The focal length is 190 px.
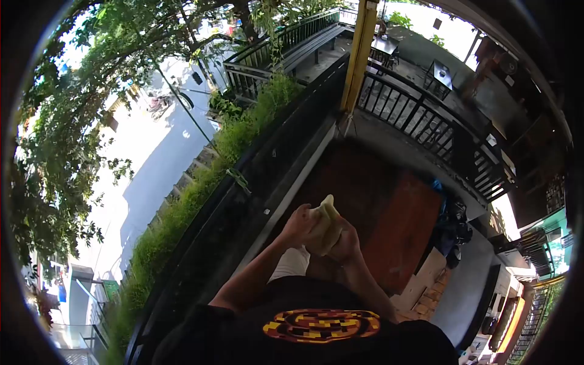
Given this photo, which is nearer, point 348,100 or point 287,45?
point 348,100

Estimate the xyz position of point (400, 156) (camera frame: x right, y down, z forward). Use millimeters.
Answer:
(894, -250, 1371)

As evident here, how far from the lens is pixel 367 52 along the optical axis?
89.8 centimetres

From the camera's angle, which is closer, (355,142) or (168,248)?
(168,248)

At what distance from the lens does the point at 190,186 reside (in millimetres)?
1395

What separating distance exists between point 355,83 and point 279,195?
3.215ft

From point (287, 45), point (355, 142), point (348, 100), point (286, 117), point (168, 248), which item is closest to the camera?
point (286, 117)

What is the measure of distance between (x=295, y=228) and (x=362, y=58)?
1.136 m

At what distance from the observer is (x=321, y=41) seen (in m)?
2.945

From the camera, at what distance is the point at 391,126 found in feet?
4.729

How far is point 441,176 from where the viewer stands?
133.4cm

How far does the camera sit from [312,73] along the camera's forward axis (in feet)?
10.647

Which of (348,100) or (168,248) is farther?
(348,100)

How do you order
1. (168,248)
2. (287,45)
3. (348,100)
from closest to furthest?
(168,248), (348,100), (287,45)

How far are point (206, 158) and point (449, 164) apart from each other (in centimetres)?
293.0

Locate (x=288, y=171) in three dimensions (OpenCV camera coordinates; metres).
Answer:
(-0.031, -0.097, 1.270)

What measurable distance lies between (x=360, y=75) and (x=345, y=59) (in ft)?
0.792

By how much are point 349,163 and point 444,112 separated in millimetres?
2095

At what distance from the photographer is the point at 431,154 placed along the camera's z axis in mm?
1352

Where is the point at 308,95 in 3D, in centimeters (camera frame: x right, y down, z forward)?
(9.2, -54.6, 103.4)

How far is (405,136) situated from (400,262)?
1076mm

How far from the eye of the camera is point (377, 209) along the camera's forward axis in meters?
1.478

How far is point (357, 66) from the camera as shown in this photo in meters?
1.020
